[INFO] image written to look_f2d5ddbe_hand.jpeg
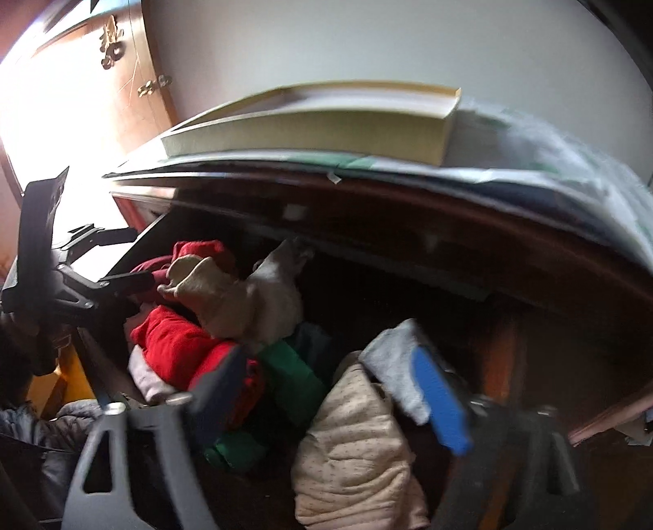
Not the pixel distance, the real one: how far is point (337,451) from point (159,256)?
Roughly 31.2 cm
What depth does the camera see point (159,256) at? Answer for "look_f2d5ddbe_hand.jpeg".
Roughly 28.2 cm
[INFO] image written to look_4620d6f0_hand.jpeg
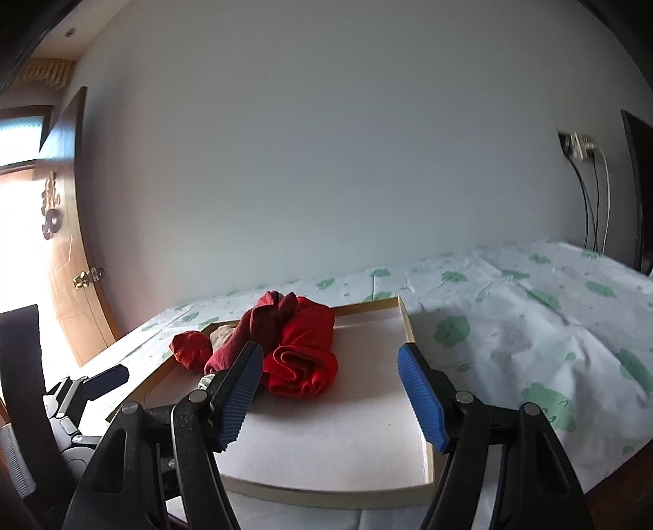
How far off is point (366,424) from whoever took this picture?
Roughly 16.7 cm
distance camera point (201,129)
Roughly 53.8 cm
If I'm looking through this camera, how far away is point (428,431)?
Roughly 7.4 cm
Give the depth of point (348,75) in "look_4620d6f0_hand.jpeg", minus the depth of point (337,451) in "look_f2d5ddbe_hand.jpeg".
31.1 cm
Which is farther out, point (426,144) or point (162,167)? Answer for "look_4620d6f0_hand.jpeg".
Point (162,167)
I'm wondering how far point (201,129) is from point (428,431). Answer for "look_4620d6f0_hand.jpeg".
Roughly 76.9 cm
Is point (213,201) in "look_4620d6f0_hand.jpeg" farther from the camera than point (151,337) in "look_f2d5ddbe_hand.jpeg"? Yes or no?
Yes
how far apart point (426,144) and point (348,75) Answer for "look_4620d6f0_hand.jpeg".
Roughly 24.8 cm
